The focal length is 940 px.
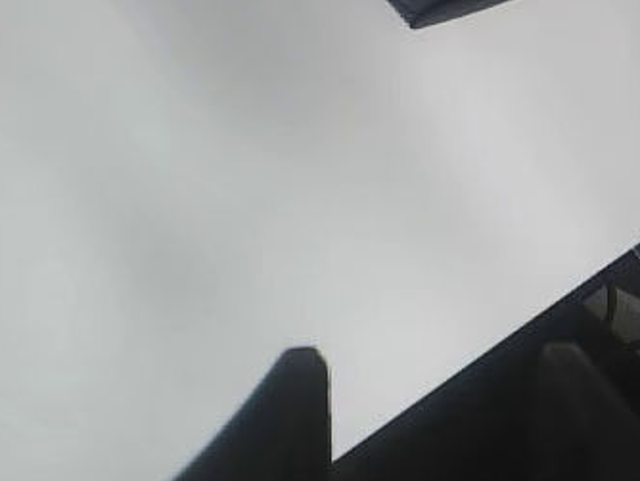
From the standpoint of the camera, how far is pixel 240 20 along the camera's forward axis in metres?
0.395

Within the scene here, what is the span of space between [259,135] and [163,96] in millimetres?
42

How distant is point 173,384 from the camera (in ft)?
1.331

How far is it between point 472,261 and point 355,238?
55 millimetres

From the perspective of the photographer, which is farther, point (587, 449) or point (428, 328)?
point (428, 328)

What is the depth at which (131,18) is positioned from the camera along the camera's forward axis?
0.388m

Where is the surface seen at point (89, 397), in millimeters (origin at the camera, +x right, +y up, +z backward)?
(-92, -63, -400)

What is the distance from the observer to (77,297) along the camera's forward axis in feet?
1.298

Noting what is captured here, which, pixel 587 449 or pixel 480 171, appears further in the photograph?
pixel 480 171

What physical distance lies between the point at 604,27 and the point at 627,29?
12 millimetres

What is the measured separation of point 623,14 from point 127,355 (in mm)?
267

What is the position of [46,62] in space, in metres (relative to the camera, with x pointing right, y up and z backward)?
(-0.108, 0.071, -0.385)

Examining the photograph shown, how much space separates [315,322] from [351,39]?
124mm

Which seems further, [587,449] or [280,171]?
[280,171]

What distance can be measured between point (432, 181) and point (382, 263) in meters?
0.043

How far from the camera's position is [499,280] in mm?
426

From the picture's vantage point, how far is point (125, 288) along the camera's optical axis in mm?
398

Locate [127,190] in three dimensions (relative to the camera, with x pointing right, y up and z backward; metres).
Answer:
(-0.078, 0.021, -0.395)

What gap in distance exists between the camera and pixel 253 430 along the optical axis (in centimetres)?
9.7

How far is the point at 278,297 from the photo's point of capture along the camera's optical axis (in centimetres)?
40.9

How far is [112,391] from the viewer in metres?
0.402
